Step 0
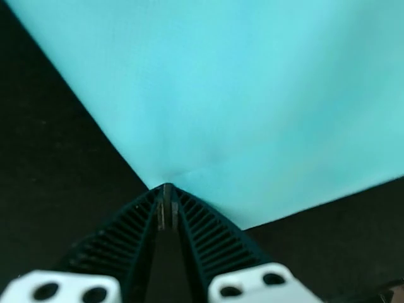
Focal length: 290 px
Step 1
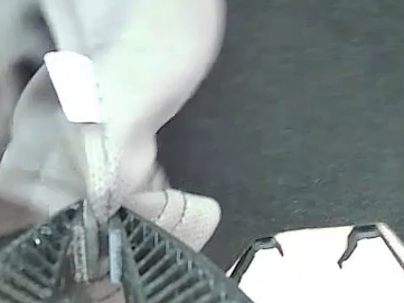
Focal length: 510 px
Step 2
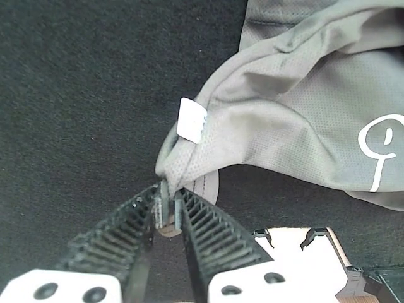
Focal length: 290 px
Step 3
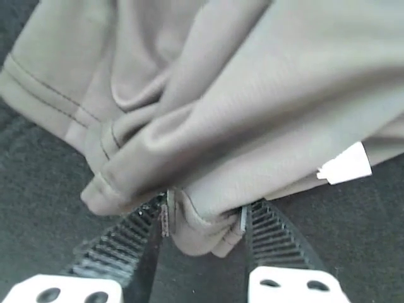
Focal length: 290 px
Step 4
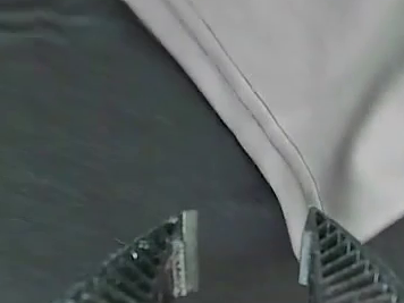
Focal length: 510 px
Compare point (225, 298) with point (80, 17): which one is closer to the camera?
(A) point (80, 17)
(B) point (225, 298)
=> A
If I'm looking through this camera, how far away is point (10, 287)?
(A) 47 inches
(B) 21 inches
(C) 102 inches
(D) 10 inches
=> D
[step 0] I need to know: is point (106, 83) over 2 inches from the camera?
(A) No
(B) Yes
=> B
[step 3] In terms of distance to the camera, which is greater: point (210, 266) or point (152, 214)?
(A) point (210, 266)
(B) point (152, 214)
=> A
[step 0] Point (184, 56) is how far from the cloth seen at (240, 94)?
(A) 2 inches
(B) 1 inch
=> B
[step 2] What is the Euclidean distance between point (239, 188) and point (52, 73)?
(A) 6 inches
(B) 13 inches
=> A
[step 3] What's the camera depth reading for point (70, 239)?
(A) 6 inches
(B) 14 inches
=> A
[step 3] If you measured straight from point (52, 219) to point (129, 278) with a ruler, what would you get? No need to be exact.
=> 4 inches
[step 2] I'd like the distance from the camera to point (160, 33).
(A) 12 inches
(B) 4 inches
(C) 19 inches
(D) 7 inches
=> D
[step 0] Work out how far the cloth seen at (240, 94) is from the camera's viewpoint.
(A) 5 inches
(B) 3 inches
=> A
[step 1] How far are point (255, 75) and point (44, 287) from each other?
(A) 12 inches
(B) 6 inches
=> B
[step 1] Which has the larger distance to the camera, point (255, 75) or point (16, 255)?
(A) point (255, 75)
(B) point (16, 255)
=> A
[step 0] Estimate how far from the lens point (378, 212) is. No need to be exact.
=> 6 inches
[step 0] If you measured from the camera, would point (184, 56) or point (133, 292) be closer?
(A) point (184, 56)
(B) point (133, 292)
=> B
